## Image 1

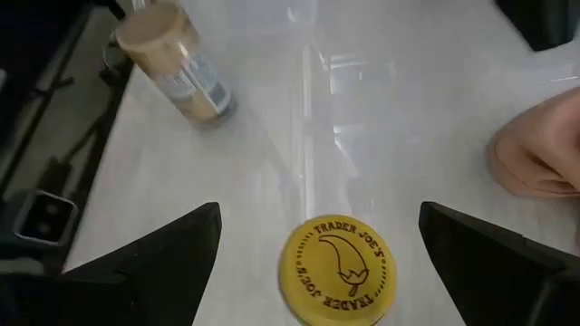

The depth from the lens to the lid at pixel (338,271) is 12cm.
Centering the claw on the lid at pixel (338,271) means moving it 1cm to the right and 3cm down.
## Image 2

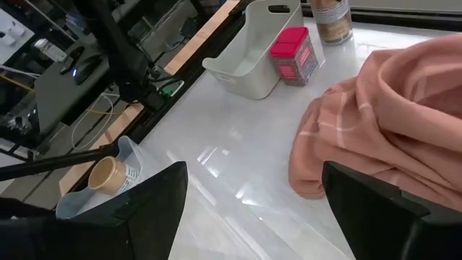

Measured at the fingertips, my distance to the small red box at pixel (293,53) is 31cm.
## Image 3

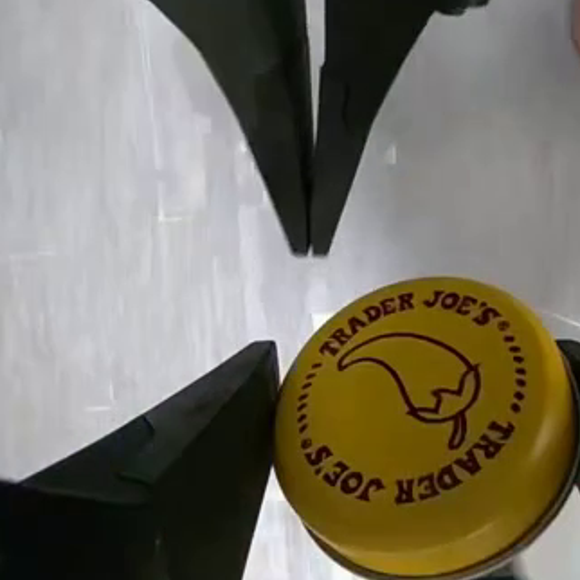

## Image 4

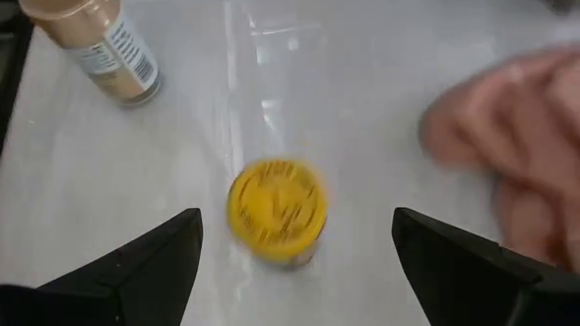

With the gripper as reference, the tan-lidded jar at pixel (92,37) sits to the left.
